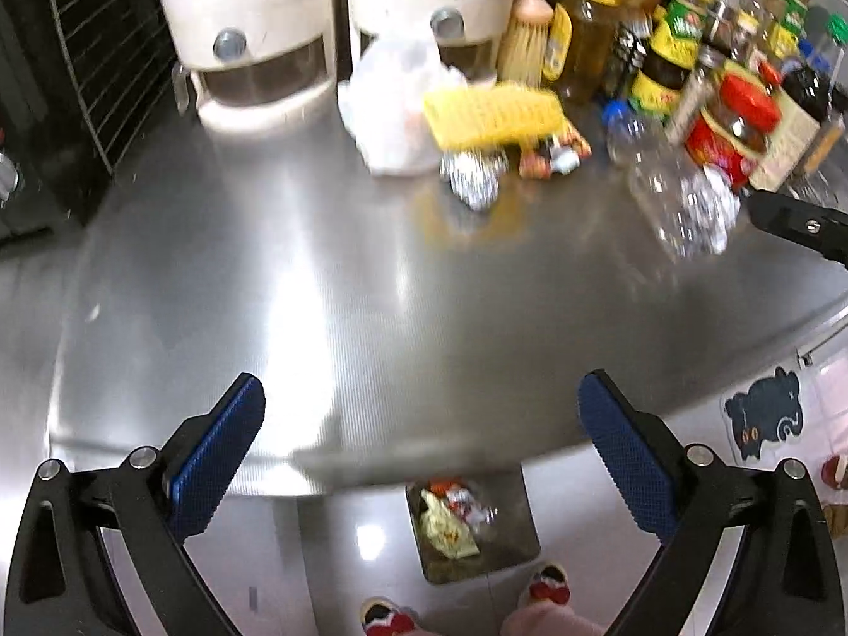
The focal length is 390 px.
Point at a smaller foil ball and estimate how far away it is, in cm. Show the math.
Location: (473, 176)
Edge pixels: (473, 210), (474, 152)
Span in pixels = √((474 − 473)² + (210 − 152)²) = 58 px
Physical span ≈ 4.0 cm
Depth = focal length × physical span / span in pixels = 390 × 4.0 / 58 = 26.9 cm
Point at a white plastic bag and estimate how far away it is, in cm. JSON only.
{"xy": [393, 113], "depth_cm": 25.1}
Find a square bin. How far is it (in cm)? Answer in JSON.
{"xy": [475, 523], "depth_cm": 57.7}
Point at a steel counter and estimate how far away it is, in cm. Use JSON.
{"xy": [311, 302], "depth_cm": 22.7}
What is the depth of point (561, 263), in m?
0.254
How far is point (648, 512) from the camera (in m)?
0.061
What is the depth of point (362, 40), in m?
0.320
